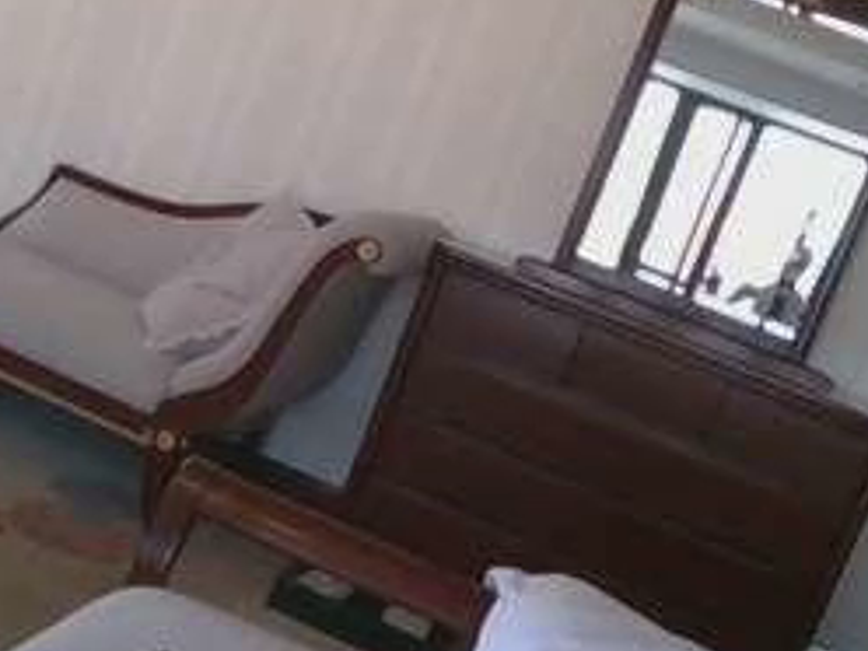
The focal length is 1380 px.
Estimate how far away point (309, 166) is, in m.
3.825
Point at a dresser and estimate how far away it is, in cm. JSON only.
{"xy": [568, 432], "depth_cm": 325.5}
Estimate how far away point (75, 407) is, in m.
3.246
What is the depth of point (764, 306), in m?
3.574
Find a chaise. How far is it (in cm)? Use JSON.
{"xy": [33, 295], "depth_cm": 335.8}
